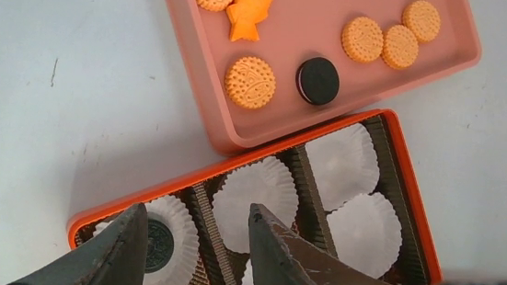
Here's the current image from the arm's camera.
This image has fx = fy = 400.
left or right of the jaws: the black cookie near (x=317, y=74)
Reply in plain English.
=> For alignment with the black cookie near (x=317, y=74), the direction of travel is right.
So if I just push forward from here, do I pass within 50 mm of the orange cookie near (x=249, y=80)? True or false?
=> False
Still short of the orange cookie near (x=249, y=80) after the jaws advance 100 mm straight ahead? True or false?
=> True
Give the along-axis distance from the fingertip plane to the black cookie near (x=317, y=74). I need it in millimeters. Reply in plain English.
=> Along the gripper's pointing direction, the black cookie near (x=317, y=74) lies ahead of the fingertips by 233 mm.
